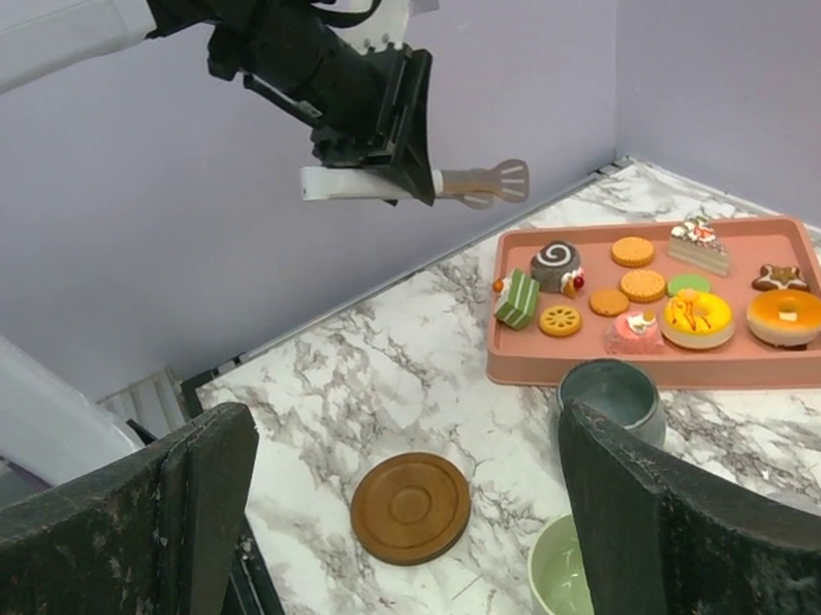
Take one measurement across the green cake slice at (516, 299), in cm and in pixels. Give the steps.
Actual size ≈ 6.8 cm
Endpoints: (513, 329), (519, 270)
Size in pixels = √((519 - 513)² + (329 - 270)²) = 59 px
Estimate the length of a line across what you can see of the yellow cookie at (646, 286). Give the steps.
Actual size ≈ 4.7 cm
Endpoints: (621, 286), (665, 286)
Size in pixels = 665 - 621 = 44 px
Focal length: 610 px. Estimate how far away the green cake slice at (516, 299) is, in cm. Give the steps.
Depth = focal length × actual size / size in pixels = 610 × 6.8 / 59 = 70.3 cm
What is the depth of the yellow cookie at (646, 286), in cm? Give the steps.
Depth = focal length × actual size / size in pixels = 610 × 4.7 / 44 = 65.2 cm
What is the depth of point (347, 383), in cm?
68.2
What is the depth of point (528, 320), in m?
0.65
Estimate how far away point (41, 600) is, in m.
0.07
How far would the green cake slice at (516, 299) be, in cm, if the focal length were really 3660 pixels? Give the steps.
Depth = focal length × actual size / size in pixels = 3660 × 6.8 / 59 = 421.8 cm
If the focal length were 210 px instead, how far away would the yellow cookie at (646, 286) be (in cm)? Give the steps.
Depth = focal length × actual size / size in pixels = 210 × 4.7 / 44 = 22.4 cm
